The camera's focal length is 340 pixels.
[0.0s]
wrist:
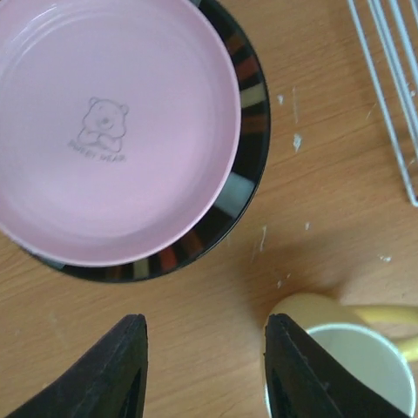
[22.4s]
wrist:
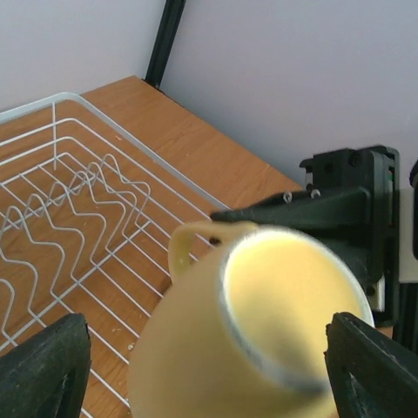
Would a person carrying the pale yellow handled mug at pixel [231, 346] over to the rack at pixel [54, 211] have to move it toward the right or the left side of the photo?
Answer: left
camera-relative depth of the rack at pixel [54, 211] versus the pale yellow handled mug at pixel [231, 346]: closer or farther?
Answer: farther
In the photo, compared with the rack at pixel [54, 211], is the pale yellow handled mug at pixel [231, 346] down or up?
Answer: down
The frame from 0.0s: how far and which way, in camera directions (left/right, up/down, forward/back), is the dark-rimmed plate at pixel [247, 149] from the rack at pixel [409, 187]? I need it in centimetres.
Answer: 13.9 cm to the left, 2.3 cm up, 4.4 cm back
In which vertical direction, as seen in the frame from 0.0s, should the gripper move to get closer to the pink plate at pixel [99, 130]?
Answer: up
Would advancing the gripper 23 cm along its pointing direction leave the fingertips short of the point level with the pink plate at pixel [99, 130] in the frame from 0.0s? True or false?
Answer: false
